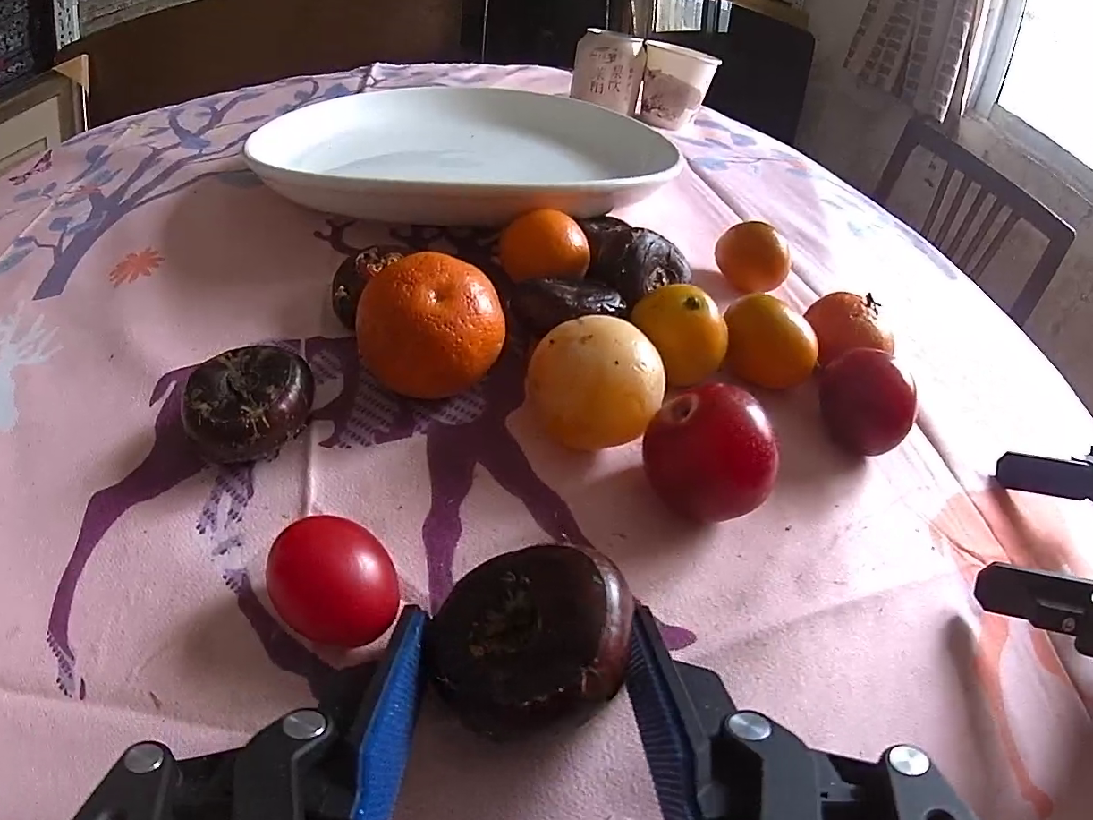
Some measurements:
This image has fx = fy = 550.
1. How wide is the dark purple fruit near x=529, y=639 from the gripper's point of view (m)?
0.041 m
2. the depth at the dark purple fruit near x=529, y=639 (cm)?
10.1 cm
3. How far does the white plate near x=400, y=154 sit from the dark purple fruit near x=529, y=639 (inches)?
12.8 in
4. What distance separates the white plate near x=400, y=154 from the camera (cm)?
30.2 cm
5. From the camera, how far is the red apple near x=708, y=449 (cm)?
13.7 cm
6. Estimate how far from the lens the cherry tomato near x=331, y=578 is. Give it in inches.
4.2 in
